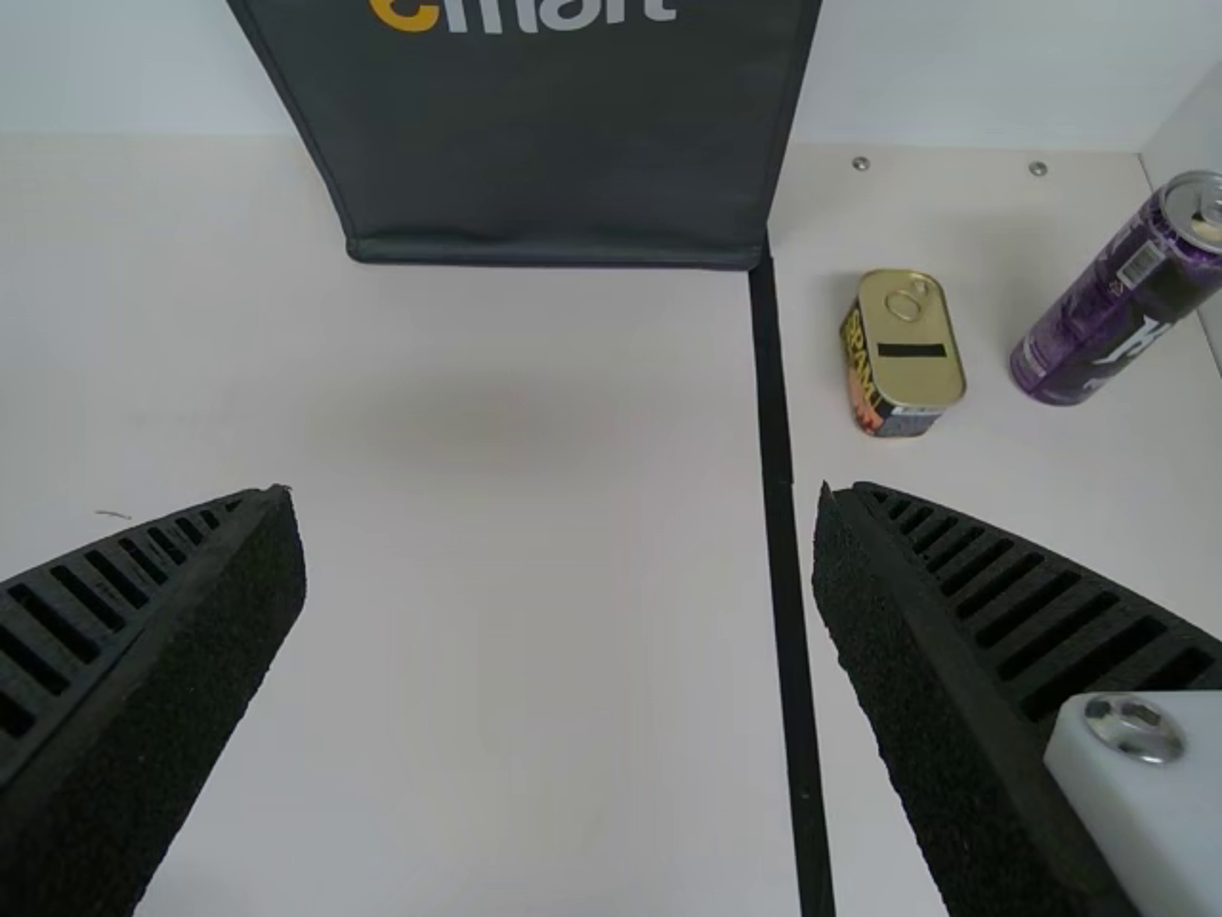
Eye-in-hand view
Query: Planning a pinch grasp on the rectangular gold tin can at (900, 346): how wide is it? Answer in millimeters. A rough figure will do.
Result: 66 millimetres.
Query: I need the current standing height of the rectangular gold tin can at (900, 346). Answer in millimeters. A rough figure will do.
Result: 49 millimetres.
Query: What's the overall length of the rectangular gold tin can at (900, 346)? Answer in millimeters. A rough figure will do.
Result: 111 millimetres.
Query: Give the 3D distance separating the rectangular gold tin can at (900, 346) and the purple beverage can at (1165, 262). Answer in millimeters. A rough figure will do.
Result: 139 millimetres.
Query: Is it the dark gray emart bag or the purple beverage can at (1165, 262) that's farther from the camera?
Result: The dark gray emart bag.
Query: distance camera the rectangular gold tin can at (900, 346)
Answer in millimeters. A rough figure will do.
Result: 466 millimetres.
